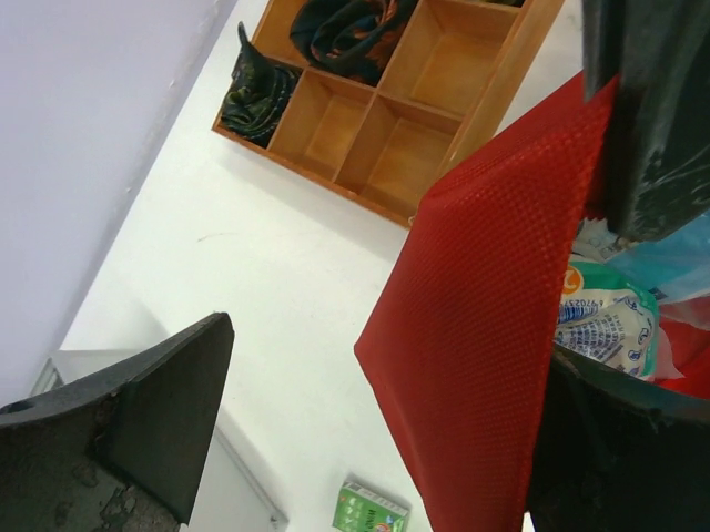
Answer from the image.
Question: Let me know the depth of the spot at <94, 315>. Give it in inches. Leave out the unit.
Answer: 23

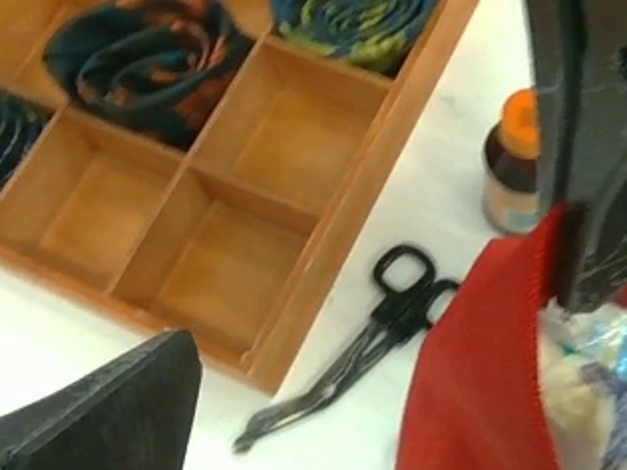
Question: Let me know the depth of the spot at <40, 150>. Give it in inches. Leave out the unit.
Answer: 18

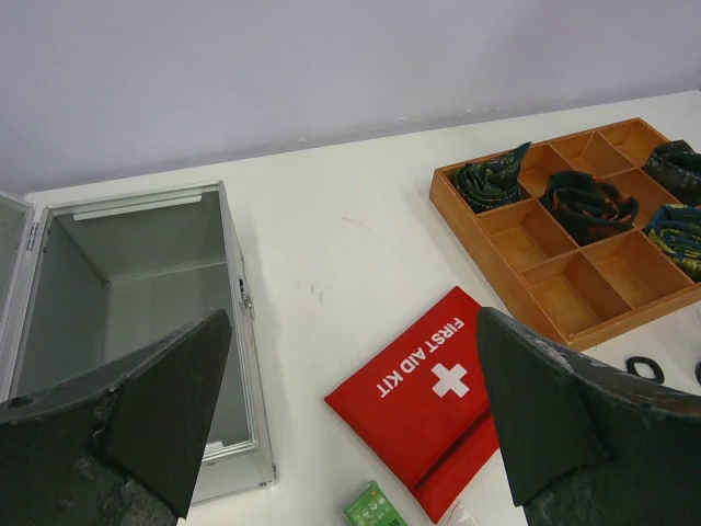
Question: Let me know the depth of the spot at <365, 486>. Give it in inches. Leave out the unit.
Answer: 14

